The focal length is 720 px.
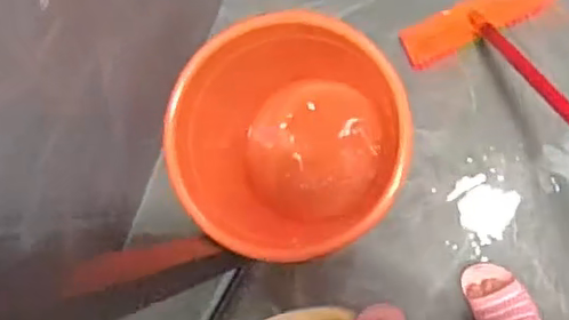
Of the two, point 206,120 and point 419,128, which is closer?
point 206,120

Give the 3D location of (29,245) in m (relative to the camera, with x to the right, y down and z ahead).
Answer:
(-0.330, 0.110, 0.936)

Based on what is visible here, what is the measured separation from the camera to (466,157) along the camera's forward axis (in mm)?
1218

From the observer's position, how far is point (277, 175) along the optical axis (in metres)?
1.25

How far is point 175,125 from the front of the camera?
0.98 m

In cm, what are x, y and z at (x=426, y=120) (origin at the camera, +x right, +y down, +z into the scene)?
(24.1, -6.7, 121.6)

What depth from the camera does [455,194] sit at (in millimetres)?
1221

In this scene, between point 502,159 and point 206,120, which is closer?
point 206,120

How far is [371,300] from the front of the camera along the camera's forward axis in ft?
4.06

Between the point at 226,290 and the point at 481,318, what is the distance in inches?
16.73

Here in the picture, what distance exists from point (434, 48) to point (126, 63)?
19.87 inches

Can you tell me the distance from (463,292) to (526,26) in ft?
1.56

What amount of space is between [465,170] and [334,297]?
1.031 ft

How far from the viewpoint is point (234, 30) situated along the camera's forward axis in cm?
98.9

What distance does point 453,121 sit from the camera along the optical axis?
3.984ft

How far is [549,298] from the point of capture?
1207 mm

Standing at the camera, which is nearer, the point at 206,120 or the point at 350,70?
the point at 206,120

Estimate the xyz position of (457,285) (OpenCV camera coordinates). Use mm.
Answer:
(295, 213, 1216)

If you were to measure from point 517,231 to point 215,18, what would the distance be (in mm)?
638

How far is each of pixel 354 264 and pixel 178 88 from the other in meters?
0.46

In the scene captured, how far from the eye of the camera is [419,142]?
1.22 metres
